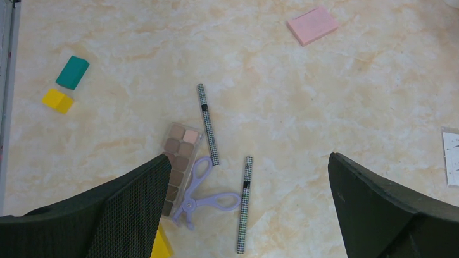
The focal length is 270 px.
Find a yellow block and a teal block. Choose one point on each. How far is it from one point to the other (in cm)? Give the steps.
Yellow block: at (55, 99), depth ≈ 38.8 cm
Teal block: at (73, 71), depth ≈ 41.6 cm
Offset in the image plane ≈ 4.7 cm
Depth offset = 41.6 - 38.8 = 2.8 cm
Straight-line distance = √(offset in the image plane² + depth offset²) = √(4.7² + 2.8²) = 5.5 cm
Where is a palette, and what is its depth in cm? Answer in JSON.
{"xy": [182, 141], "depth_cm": 40.1}
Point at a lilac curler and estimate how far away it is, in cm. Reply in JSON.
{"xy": [187, 208], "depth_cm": 36.4}
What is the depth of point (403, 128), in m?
0.424
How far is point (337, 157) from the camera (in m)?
0.135
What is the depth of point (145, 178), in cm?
11.4
